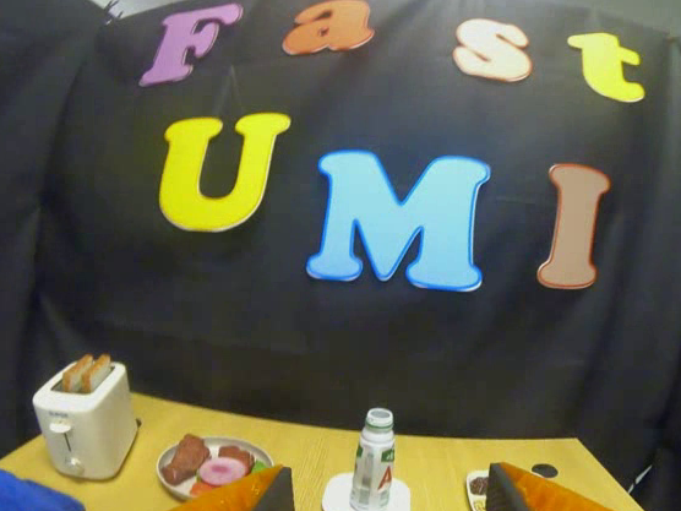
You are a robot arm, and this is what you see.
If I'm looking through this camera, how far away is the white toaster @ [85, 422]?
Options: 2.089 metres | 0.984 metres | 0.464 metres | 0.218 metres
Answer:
0.464 metres
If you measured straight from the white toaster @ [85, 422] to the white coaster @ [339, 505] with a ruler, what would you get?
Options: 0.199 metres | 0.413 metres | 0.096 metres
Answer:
0.413 metres
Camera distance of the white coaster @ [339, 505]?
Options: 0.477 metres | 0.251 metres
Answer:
0.477 metres
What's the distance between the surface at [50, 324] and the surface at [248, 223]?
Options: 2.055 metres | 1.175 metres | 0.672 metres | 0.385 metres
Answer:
0.672 metres
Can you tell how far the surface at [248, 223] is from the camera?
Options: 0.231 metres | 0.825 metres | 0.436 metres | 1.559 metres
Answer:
0.825 metres
